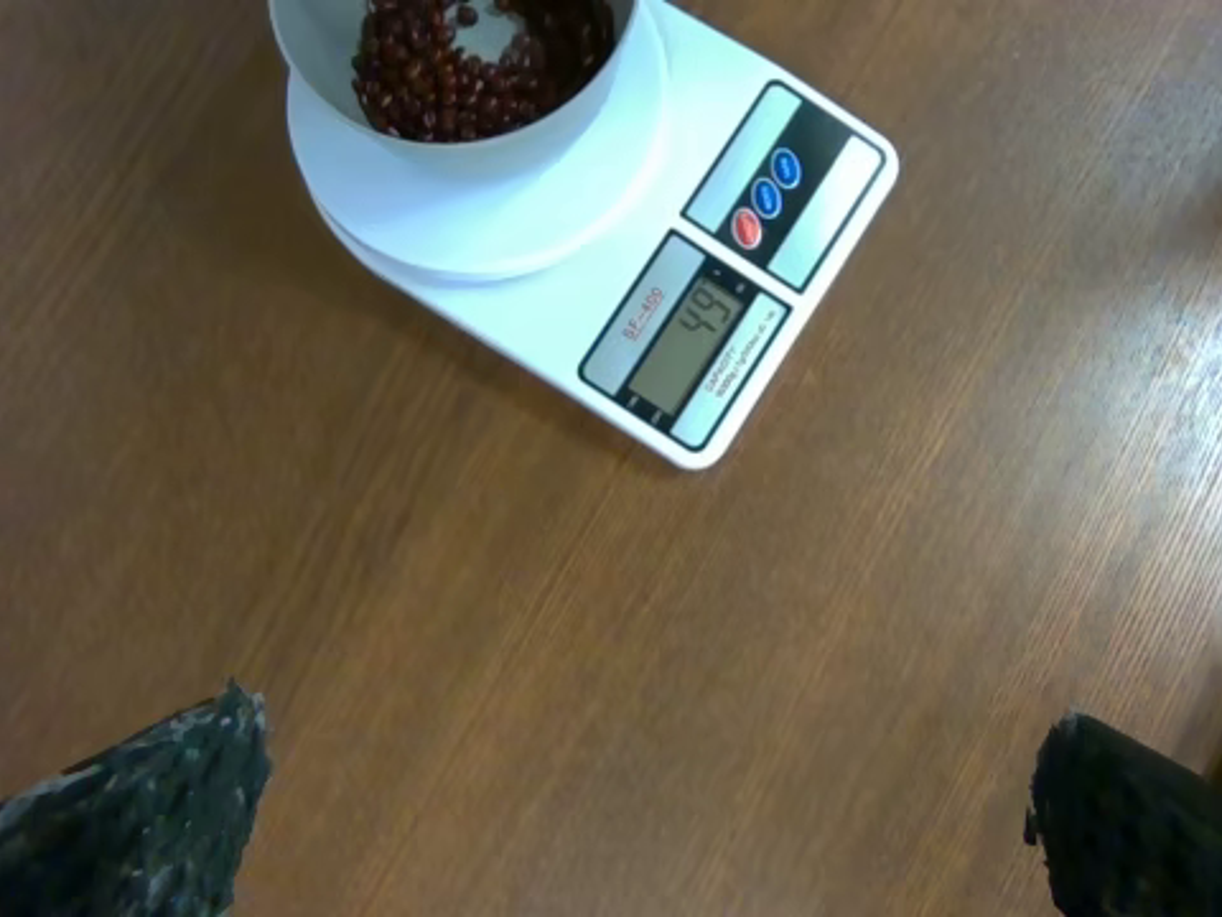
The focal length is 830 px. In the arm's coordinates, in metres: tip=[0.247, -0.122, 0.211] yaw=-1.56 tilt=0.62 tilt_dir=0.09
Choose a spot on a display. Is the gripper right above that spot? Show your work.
Display: at (709, 309)
Where the gripper would land: (690, 640)
Offset right in the image ≈ 0.007 m
Offset up in the image ≈ 0.124 m
Image right, in the arm's axes = (cos(yaw), sin(yaw)) = (cos(-1.56), sin(-1.56)) = (0.011, -1.000)
Image up, in the arm's axes = (-sin(yaw), cos(yaw)) = (1.000, 0.011)
Move = offset right × image right + offset up × image up = 0.007 × (0.011, -1.000) + 0.124 × (1.000, 0.011) = (0.124, -0.006) m
Goal = tip + move = (0.247, -0.122) + (0.124, -0.006) = (0.371, -0.128) m
Length of the move = √(0.124² + (-0.006)²) = 0.124 m
Lined up (within 0.02 m)? 0.124 ≥ 0.02, so no
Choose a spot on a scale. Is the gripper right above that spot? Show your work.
Scale: at (630, 263)
Where the gripper would land: (690, 640)
Offset right in the image ≈ -0.022 m
Offset up in the image ≈ 0.140 m
Image right, in the arm's axes = (cos(yaw), sin(yaw)) = (cos(-1.56), sin(-1.56)) = (0.011, -1.000)
Image up, in the arm's axes = (-sin(yaw), cos(yaw)) = (1.000, 0.011)
Move = offset right × image right + offset up × image up = -0.022 × (0.011, -1.000) + 0.140 × (1.000, 0.011) = (0.140, 0.024) m
Goal = tip + move = (0.247, -0.122) + (0.140, 0.024) = (0.387, -0.098) m
Length of the move = √(0.140² + 0.024²) = 0.142 m
Lined up (within 0.02 m)? 0.142 ≥ 0.02, so no
